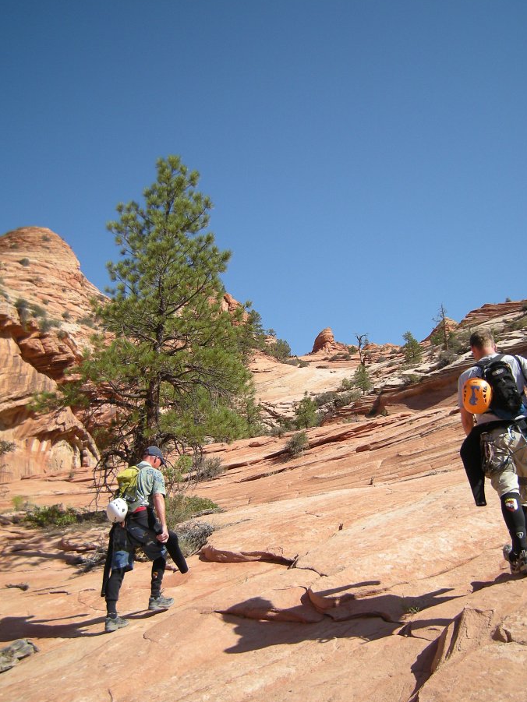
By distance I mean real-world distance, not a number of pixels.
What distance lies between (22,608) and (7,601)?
1.97ft

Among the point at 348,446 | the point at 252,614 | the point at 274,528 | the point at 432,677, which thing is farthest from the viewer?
the point at 348,446

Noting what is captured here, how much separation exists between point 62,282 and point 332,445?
22658 mm

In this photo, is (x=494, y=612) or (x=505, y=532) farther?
(x=505, y=532)

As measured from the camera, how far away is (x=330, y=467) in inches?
484

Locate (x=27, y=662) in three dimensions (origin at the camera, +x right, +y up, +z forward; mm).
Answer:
(-2093, -2769, 4377)

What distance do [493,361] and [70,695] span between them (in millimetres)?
3655

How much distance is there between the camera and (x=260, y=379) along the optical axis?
4272 cm

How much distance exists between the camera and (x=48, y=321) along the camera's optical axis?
23577 mm

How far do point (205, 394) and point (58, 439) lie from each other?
621 inches

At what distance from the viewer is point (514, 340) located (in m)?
19.3

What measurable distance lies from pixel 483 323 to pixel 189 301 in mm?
30409

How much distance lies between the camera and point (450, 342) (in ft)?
108

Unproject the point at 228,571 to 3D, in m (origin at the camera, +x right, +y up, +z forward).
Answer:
(-0.41, -2.56, 5.73)

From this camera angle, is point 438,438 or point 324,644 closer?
point 324,644

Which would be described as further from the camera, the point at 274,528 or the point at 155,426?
the point at 155,426

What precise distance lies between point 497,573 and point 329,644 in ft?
4.46

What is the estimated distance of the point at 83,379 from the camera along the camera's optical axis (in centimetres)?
962

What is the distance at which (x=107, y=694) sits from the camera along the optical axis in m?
3.27

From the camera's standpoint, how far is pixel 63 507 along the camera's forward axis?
14.1m

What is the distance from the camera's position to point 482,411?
3.31m

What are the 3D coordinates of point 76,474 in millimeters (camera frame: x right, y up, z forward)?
(-8049, -5293, 21190)

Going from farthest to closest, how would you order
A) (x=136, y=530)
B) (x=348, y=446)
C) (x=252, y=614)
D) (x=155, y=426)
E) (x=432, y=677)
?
1. (x=348, y=446)
2. (x=155, y=426)
3. (x=136, y=530)
4. (x=252, y=614)
5. (x=432, y=677)
